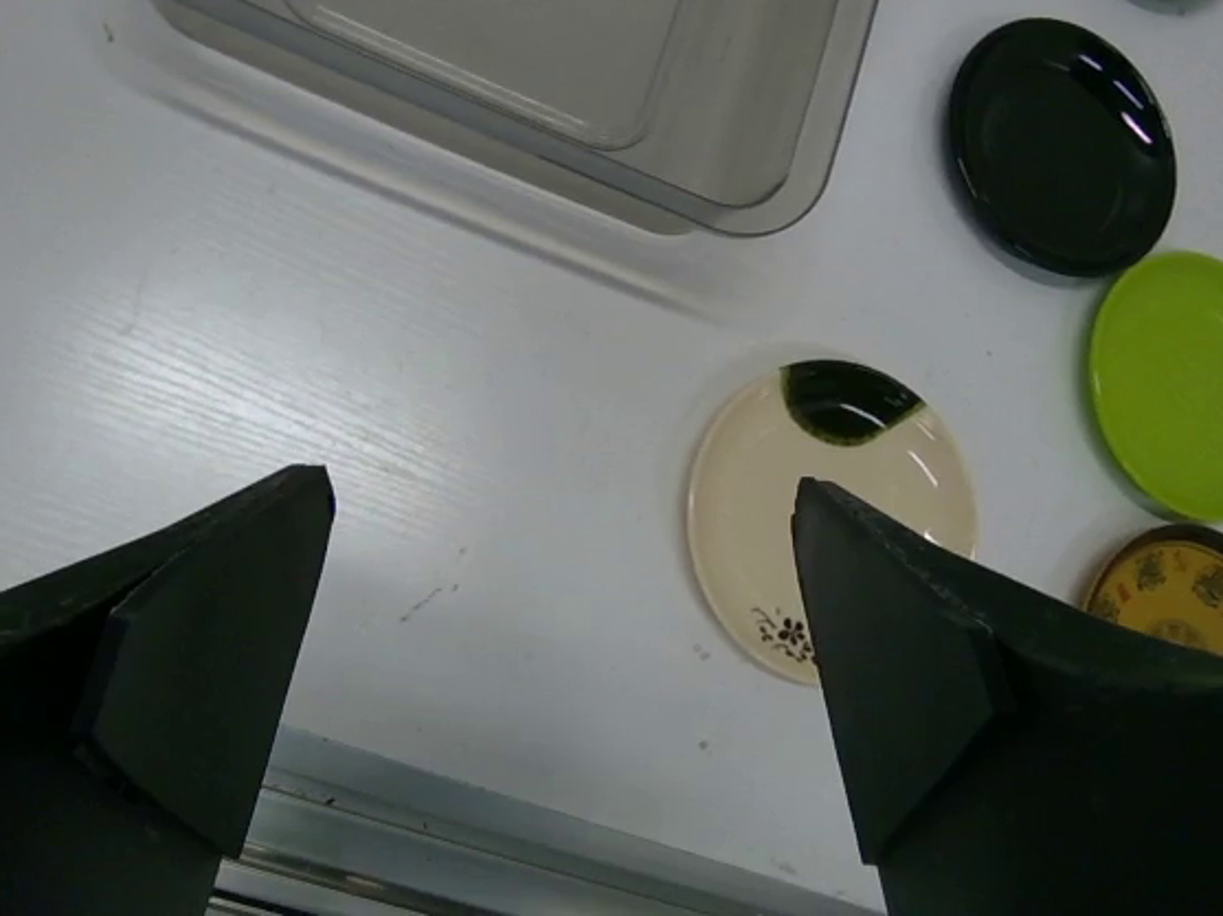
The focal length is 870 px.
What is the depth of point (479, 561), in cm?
37.2
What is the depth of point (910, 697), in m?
0.094
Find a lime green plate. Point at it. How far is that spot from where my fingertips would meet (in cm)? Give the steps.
Where the fingertips would meet: at (555, 493), depth ≈ 14.9 cm
Lime green plate: at (1188, 356), depth ≈ 48.3 cm
Ahead = object depth − fingertip depth = 48.3 − 14.9 = 33.4 cm
Right of the fingertips ≈ 34.4 cm
Down from the fingertips ≈ -3.9 cm
Straight-line distance = √(ahead² + right² + down²) = √(33.4² + 34.4² + (-3.9)²) = 48.1 cm
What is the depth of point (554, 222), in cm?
40.2
